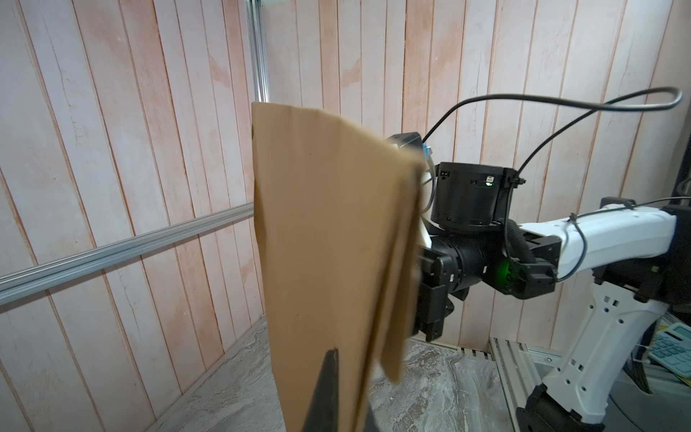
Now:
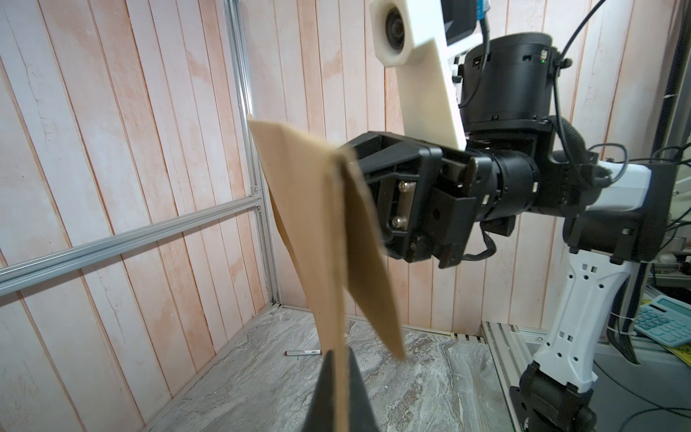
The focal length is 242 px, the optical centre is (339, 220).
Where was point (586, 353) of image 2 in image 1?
[596, 385]
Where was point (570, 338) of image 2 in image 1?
[581, 367]
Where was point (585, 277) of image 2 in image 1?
[606, 309]
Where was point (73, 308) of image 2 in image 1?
[95, 305]
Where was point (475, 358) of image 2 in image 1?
[482, 375]
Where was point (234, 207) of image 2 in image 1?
[248, 210]
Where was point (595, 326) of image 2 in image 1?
[611, 360]
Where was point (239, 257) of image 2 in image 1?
[250, 258]
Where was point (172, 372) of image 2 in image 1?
[183, 369]
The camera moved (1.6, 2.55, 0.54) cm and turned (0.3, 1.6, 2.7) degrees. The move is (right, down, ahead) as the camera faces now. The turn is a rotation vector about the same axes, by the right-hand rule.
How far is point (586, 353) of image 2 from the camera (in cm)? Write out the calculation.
Match in image 1: (596, 385)
Lens distortion: small, but non-square pixels can throw off triangulation
Depth ≈ 36.6 cm
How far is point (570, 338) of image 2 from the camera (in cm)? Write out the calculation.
Match in image 1: (581, 367)
Lens distortion: small, but non-square pixels can throw off triangulation
Depth ≈ 37.8 cm
